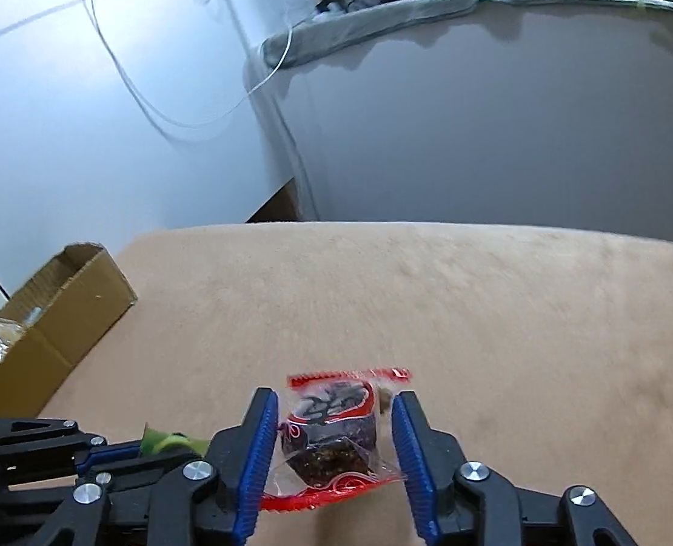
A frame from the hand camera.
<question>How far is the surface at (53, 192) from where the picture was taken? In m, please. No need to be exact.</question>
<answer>Looks like 0.39 m.</answer>
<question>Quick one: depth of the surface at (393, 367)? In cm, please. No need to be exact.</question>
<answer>Depth: 19 cm.</answer>
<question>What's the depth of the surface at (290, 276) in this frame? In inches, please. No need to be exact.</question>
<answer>Looks like 11 in.</answer>
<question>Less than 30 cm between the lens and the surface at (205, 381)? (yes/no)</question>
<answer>yes</answer>
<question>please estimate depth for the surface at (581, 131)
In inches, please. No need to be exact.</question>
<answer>The depth is 20 in.</answer>
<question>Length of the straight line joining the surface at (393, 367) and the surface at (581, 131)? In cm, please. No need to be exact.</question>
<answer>Estimated: 57 cm.</answer>
